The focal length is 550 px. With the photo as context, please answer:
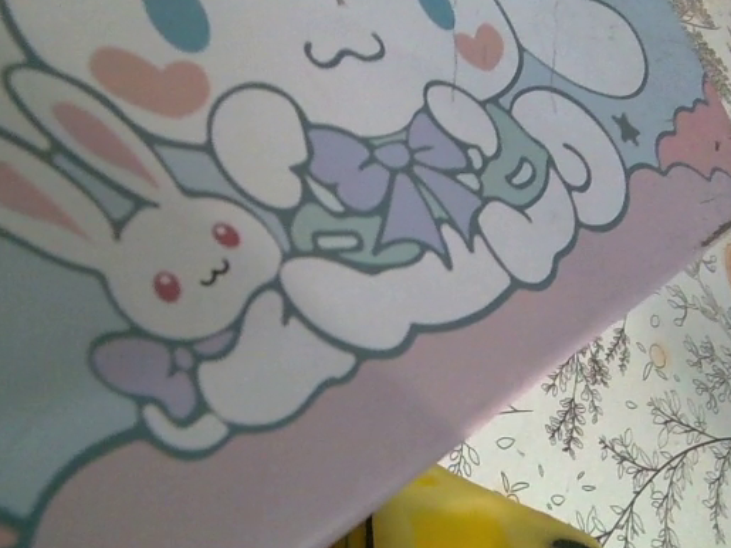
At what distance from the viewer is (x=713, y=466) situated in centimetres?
20.2

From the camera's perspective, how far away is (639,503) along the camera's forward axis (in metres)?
0.17

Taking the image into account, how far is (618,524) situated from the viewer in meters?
0.17

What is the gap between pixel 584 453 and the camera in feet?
0.55

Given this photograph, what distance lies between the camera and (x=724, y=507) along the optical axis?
19.7 centimetres

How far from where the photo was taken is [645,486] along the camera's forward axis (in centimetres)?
17.8

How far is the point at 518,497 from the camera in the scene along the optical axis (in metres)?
0.15

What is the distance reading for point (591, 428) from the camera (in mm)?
173

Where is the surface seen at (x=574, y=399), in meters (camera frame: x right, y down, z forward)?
(0.064, 0.039, 0.173)

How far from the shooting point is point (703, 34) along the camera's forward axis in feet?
1.09
